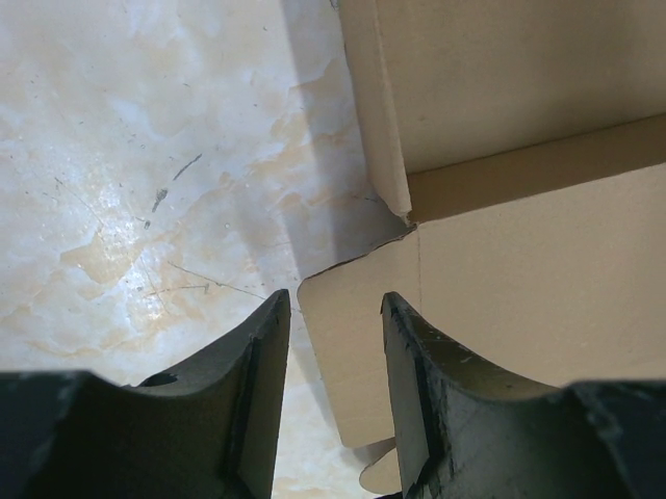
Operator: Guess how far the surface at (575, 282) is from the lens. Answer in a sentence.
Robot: The depth is 0.209 meters.
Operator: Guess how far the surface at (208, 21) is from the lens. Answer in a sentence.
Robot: The depth is 0.186 meters.
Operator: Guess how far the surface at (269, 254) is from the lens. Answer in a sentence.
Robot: The depth is 0.231 meters.
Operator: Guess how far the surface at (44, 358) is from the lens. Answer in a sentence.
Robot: The depth is 0.233 meters.
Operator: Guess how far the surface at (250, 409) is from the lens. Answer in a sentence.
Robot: The depth is 0.085 meters.
